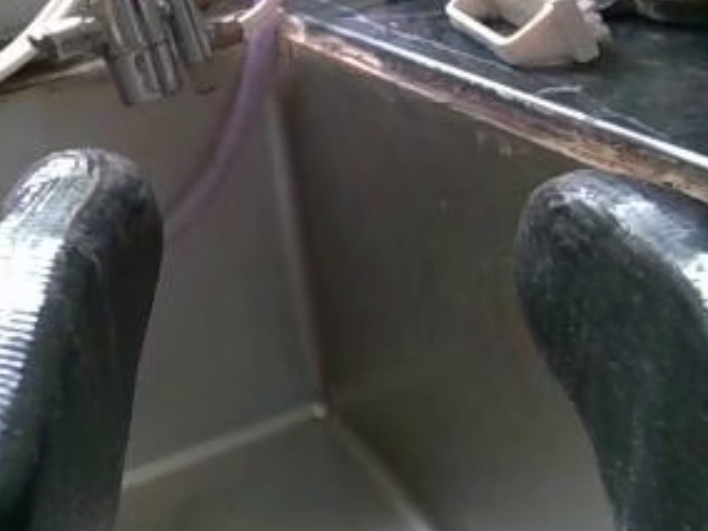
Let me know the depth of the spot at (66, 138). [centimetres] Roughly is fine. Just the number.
45
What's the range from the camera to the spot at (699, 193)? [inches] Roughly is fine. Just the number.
10
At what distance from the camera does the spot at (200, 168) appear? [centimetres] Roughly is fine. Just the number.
49
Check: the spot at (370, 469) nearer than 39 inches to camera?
yes
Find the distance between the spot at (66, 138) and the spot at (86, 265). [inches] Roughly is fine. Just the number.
16
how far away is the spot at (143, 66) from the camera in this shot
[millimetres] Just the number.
332
